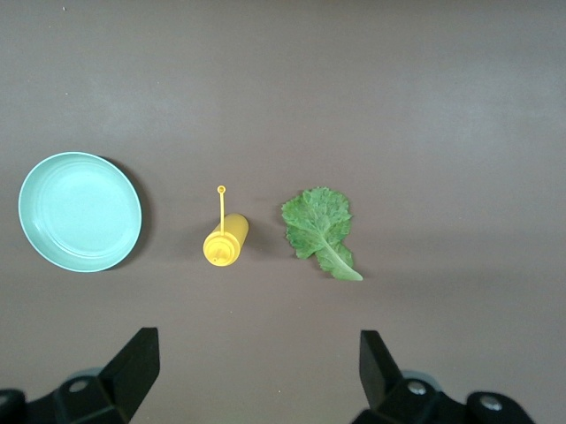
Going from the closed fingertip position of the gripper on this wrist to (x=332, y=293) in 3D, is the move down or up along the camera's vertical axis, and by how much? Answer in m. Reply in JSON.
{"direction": "down", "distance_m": 0.081}

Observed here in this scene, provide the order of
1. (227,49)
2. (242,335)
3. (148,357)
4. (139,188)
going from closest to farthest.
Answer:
(148,357) < (227,49) < (139,188) < (242,335)

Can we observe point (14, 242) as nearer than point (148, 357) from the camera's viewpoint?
No

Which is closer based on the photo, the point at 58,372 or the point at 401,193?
the point at 401,193

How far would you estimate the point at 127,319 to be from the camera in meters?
0.606

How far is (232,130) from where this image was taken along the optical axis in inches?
21.75

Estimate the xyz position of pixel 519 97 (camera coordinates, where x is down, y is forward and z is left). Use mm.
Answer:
(-186, 544, -376)

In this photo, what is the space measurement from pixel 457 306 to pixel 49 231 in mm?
715

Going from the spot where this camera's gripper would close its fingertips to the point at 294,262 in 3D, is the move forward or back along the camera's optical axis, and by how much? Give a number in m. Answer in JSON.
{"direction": "forward", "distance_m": 0.425}

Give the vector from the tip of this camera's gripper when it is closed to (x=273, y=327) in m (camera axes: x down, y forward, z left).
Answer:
(0.143, 0.444, 0.010)

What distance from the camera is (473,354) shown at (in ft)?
2.023

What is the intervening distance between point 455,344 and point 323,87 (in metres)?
0.507

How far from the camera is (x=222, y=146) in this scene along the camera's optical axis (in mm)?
557

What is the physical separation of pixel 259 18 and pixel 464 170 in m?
0.409

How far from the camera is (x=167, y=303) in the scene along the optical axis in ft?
1.972

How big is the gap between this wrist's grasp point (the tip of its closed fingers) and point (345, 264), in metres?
0.413

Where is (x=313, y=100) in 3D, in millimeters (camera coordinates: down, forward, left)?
(-181, 545, -45)

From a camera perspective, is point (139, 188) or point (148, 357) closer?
point (148, 357)

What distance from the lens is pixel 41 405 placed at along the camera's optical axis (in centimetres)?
10.5

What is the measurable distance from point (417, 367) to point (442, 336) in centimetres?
7.3

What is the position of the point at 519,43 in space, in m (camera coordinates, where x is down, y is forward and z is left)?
(-0.266, 0.531, -0.367)

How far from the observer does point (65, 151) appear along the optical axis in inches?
21.97

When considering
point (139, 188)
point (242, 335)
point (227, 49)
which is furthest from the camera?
point (242, 335)

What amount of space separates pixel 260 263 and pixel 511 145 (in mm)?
460

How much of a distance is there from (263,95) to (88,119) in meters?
0.285

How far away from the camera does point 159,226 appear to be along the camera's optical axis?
1.897ft

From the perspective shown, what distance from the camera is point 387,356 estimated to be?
124mm
